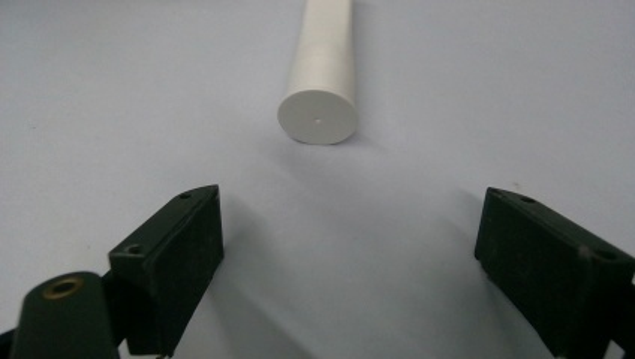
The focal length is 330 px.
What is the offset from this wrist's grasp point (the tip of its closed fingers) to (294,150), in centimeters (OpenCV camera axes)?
(-1.7, -1.7, 0.8)

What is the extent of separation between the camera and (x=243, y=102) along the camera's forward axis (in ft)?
0.429

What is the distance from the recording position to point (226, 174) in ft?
0.378

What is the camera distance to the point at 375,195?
0.365ft

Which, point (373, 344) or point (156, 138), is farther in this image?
point (156, 138)

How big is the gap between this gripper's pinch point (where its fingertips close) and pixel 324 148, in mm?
20

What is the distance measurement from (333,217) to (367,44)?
8.6cm

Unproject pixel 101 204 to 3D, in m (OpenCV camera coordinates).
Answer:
(-0.073, 0.008, 0.110)

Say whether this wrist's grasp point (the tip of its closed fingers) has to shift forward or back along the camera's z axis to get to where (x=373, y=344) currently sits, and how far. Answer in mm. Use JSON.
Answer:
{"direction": "back", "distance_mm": 23}

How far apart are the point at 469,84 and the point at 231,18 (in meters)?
0.113

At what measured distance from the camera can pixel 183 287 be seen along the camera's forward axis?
0.220ft

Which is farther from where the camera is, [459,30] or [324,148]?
[459,30]

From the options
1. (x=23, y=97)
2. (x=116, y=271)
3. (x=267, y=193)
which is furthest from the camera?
(x=23, y=97)

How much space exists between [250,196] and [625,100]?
0.153 metres

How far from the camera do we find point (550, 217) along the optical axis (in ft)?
0.225

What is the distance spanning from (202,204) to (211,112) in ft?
0.210

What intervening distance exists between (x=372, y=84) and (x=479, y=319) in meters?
0.094

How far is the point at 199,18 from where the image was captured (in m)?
0.156

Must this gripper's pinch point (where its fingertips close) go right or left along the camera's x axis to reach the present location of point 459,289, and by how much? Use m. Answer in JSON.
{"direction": "right", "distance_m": 0.034}

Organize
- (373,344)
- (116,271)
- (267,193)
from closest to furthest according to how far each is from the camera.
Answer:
(116,271)
(373,344)
(267,193)

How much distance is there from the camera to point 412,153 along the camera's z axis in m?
0.119

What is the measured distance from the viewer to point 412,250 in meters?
0.102

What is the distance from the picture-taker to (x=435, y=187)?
0.113 meters

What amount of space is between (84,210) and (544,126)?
0.556ft

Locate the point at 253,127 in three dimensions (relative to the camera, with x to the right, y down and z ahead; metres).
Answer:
(-0.024, -0.020, 0.125)

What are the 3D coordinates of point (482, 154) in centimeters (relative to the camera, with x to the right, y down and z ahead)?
(6.1, -0.9, 11.9)
